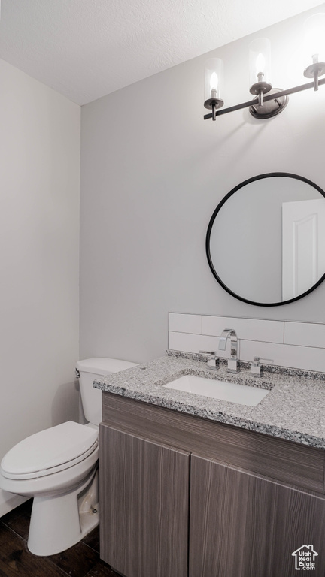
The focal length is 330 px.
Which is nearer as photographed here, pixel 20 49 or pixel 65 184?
pixel 20 49

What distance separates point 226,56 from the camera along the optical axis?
162 cm

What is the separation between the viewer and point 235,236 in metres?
1.60

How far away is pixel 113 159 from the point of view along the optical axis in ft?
6.73

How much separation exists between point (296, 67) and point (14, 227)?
1.58 m

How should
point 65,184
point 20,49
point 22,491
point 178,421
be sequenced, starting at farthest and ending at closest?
point 65,184, point 20,49, point 22,491, point 178,421

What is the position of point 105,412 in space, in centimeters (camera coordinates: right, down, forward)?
(-23, 51, 135)

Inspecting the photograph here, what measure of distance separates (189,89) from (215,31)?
0.27 meters

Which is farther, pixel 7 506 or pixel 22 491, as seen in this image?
pixel 7 506

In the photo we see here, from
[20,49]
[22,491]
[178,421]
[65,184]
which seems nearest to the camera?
[178,421]

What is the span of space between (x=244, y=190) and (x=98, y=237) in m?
0.98

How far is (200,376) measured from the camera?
152 centimetres

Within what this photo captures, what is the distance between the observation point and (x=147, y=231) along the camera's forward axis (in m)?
1.91

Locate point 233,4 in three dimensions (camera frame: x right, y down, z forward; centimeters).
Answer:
(30, -120, 139)

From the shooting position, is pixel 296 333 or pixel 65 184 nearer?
pixel 296 333

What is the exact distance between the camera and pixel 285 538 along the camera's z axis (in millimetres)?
938

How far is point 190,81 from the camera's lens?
1.74 m

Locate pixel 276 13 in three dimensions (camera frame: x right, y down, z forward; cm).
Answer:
(50, -120, 143)

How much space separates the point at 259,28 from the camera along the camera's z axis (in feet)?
4.99

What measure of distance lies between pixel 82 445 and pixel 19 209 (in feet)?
4.25

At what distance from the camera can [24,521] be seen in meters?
1.73

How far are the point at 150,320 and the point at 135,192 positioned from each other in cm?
76

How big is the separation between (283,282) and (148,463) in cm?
93
